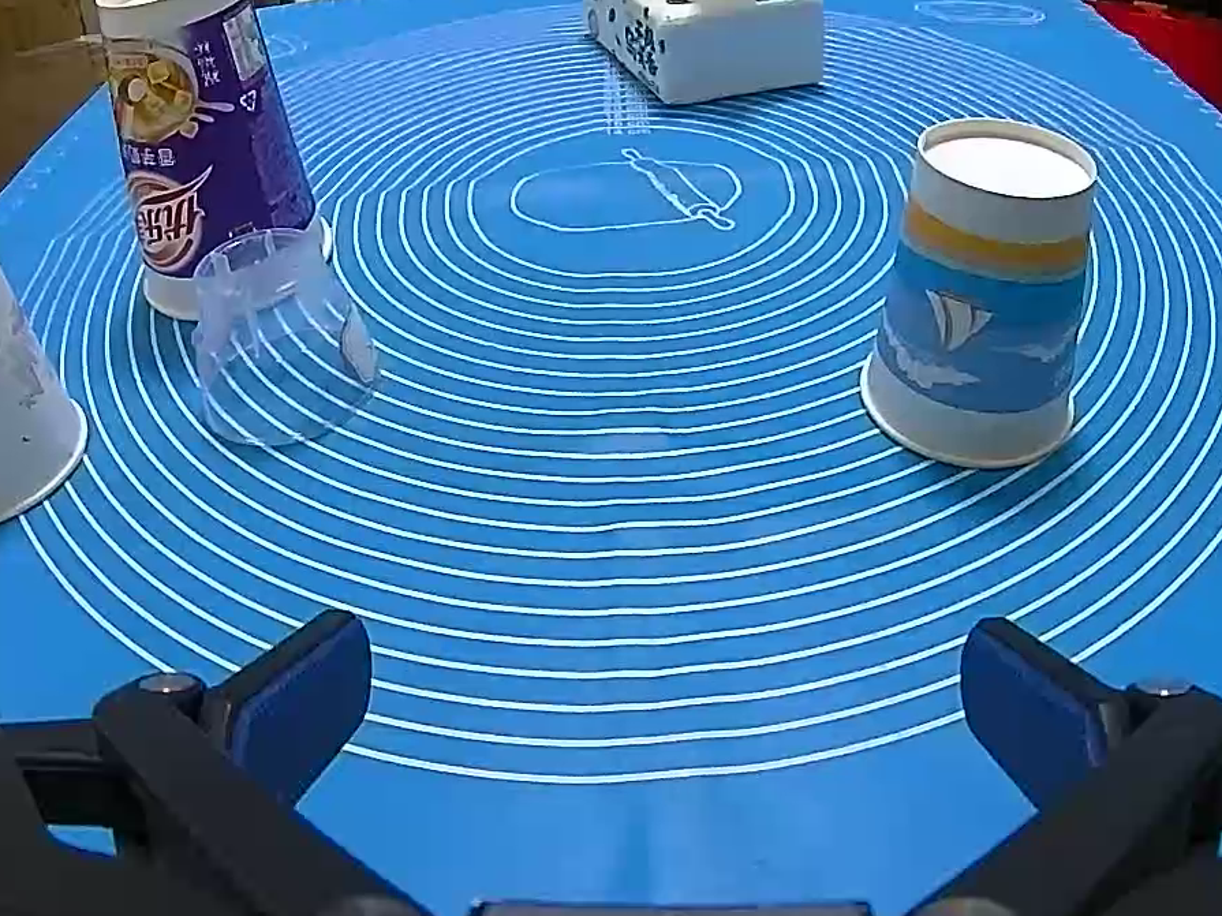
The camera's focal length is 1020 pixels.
Operator: How long is the blue sailboat paper cup, measured along its longest visible side, in centimeters?
Robot: 9.9 cm
Operator: What is the direct line distance between the blue sailboat paper cup located at (970, 370) and the tissue box located at (697, 37), in centimeters?
Robot: 26.6 cm
Operator: So which is further, the blue sailboat paper cup or the tissue box located at (697, 37)?
Robot: the tissue box
